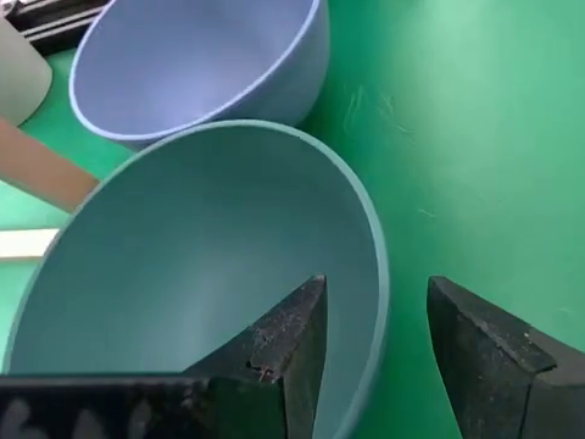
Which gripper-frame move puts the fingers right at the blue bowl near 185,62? Left 11.4 centimeters, then up 6.7 centimeters, then forward 18.2 centimeters
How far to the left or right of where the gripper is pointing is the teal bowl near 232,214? Left 6.4 centimeters
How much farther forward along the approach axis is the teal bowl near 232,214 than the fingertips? 8.4 centimeters
